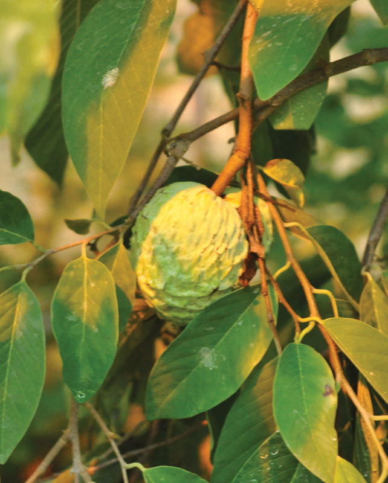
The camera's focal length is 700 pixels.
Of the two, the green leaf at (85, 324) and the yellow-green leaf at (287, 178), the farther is the yellow-green leaf.
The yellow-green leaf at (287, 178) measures 1.5 centimetres across.
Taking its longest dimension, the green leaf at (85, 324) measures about 7.6 centimetres.
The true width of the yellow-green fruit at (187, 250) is 6.3 centimetres.
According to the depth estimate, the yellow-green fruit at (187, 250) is 38.2 centimetres from the camera.
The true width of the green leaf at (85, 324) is 3.4 centimetres.
